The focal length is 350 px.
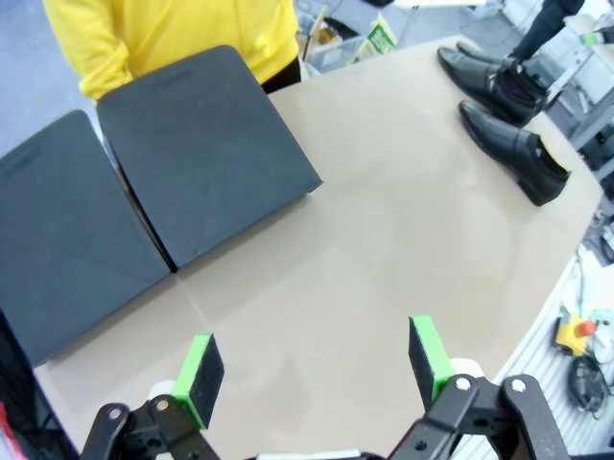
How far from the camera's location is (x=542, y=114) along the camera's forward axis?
756 millimetres

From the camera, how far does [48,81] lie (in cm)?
149.9

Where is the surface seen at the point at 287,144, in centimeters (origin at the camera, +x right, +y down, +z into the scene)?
(-3.0, -11.9, 44.5)

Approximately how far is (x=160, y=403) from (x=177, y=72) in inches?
17.19

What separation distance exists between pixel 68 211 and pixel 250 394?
1.009ft

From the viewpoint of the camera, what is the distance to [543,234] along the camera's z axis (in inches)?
23.04

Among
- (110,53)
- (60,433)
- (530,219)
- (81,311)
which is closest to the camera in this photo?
(81,311)

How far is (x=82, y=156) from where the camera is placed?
348mm

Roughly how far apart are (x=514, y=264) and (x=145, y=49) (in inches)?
27.30

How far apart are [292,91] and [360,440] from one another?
0.56 meters

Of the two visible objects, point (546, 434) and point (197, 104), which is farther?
point (197, 104)

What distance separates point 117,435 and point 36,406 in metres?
0.96

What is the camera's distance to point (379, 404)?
16.22 inches

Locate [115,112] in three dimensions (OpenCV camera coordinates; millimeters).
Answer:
(-243, -153, 370)

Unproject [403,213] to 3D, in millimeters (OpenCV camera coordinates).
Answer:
(146, -34, 532)

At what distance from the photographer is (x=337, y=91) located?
608mm

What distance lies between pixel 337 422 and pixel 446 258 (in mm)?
294

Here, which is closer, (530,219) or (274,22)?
(274,22)

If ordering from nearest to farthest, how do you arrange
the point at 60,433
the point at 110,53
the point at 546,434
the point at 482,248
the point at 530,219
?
the point at 546,434 < the point at 110,53 < the point at 482,248 < the point at 530,219 < the point at 60,433

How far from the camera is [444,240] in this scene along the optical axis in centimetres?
52.9

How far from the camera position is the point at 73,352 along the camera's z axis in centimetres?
35.5

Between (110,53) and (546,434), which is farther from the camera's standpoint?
(110,53)

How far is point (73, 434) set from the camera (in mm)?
313
